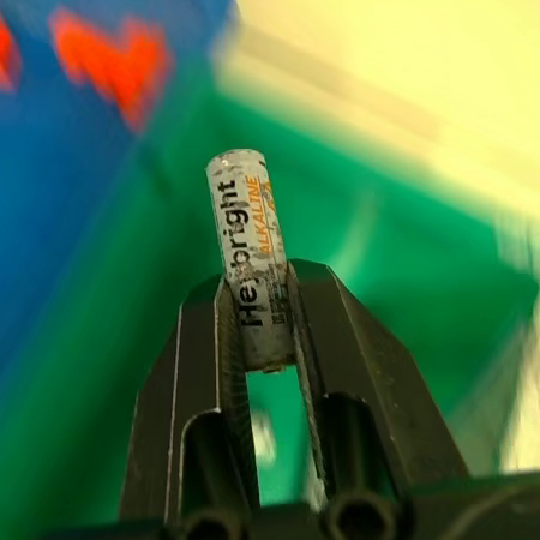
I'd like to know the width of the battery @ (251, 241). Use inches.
about 0.5 inches
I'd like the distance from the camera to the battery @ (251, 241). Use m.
about 0.096 metres
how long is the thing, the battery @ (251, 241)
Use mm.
about 46 millimetres
